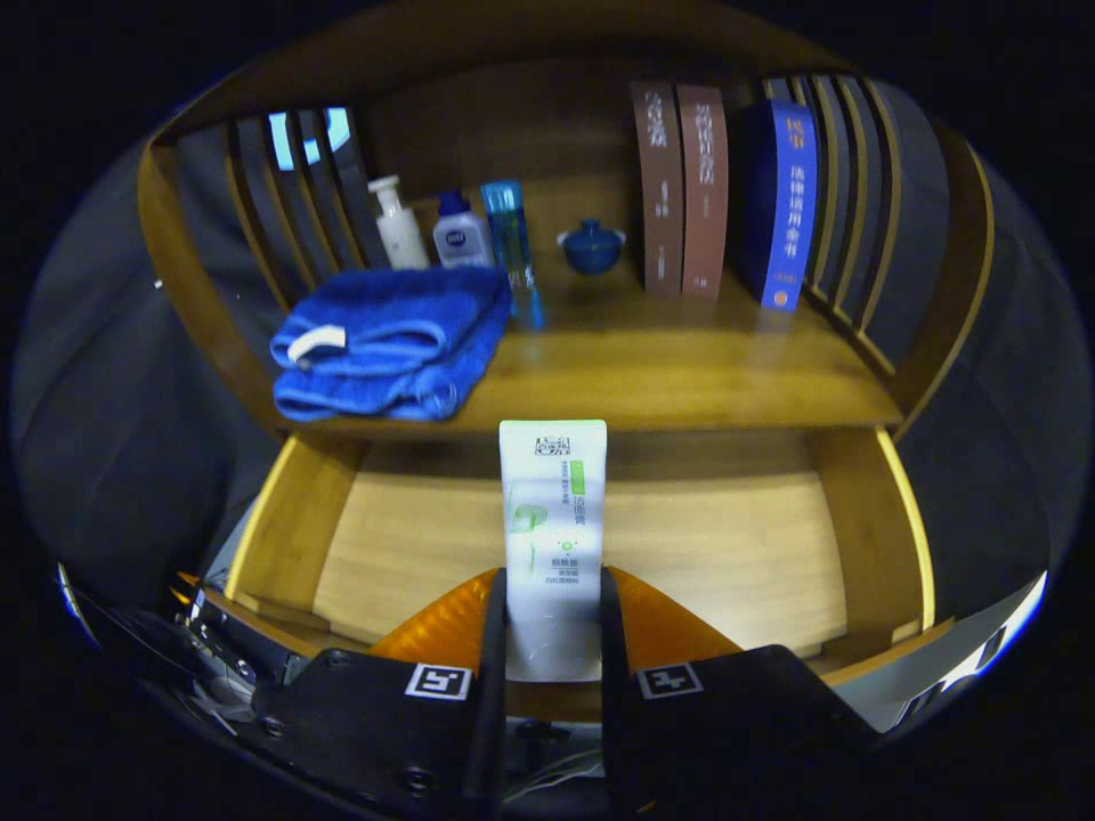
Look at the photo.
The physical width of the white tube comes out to 35 mm.
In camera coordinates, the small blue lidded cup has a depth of 342 mm.
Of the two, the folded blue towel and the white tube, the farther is the folded blue towel.
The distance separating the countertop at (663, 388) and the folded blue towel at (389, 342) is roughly 196 mm.
